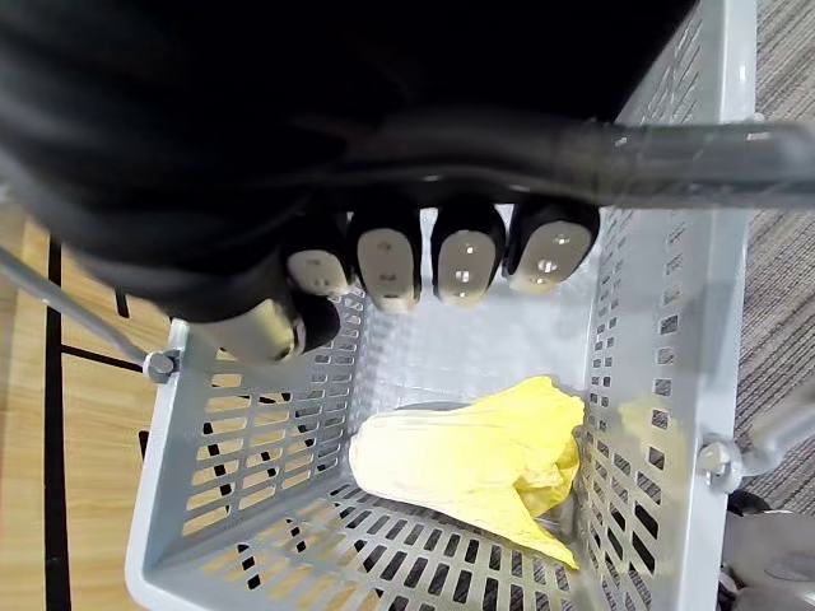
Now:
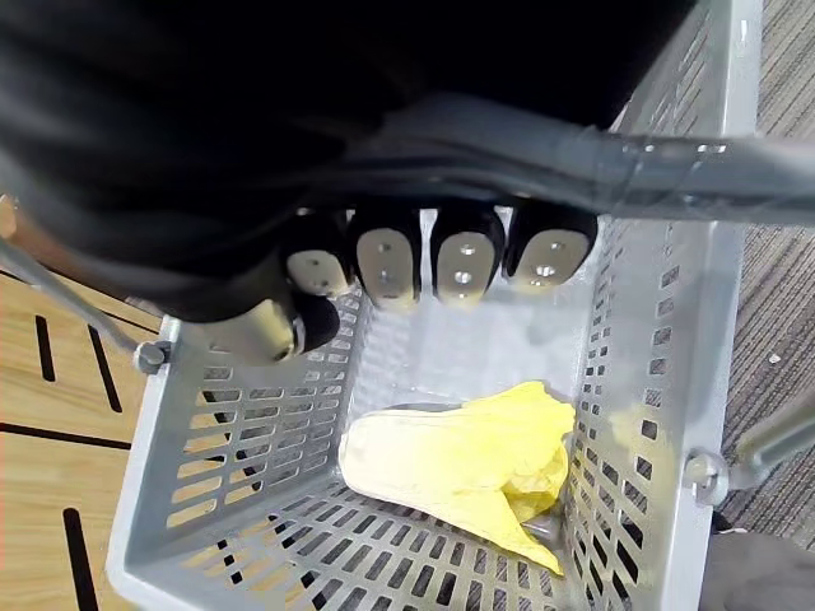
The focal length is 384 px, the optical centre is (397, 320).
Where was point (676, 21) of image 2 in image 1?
on the gripper
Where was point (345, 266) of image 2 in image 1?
on the gripper
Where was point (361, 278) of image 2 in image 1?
on the gripper
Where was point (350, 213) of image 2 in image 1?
on the gripper
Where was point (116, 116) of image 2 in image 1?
on the gripper
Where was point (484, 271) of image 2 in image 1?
on the gripper
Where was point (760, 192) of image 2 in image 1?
on the gripper
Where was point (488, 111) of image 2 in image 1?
on the gripper
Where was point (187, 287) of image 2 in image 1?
on the gripper
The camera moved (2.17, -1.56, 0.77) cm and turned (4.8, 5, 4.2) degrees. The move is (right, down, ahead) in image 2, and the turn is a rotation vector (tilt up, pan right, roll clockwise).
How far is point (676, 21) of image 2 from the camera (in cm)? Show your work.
Same point in image 1: it moves with the camera, so can't triangulate
Depth by eye ~ 4.8 cm
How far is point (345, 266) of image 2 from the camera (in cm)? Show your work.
Same point in image 1: it moves with the camera, so can't triangulate
Depth by eye ~ 8.3 cm
